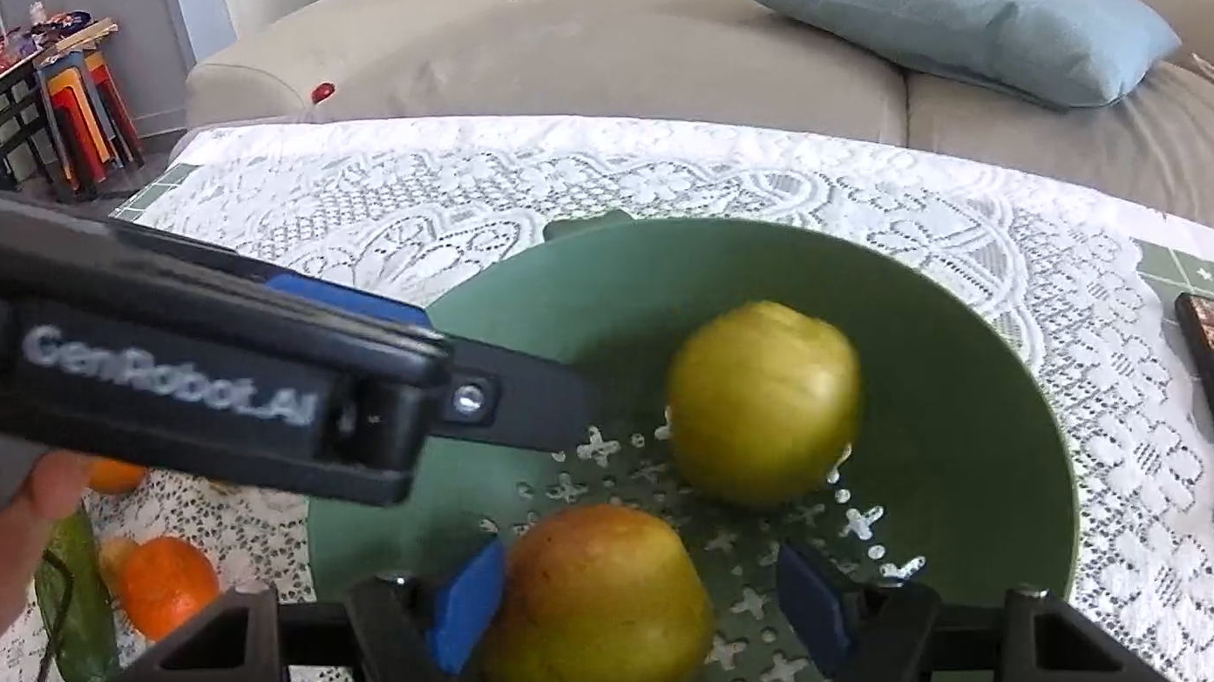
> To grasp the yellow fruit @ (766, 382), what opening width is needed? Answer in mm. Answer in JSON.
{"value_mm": 61}
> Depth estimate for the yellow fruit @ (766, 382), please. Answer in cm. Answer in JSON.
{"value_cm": 19.1}
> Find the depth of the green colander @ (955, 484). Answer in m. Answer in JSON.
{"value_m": 0.185}
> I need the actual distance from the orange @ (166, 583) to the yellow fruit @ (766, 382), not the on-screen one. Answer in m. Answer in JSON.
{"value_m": 0.225}
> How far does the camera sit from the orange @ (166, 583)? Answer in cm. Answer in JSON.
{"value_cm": 18.7}
